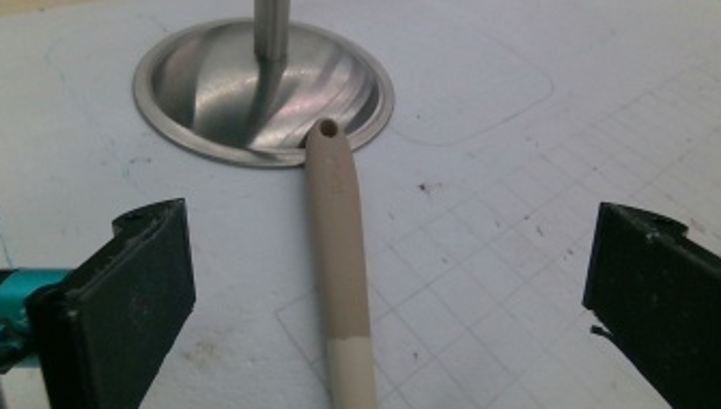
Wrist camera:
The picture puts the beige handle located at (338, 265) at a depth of 0.181 m.
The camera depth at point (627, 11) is 0.441 m.
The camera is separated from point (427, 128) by 0.270 m.
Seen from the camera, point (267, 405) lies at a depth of 0.154 m.
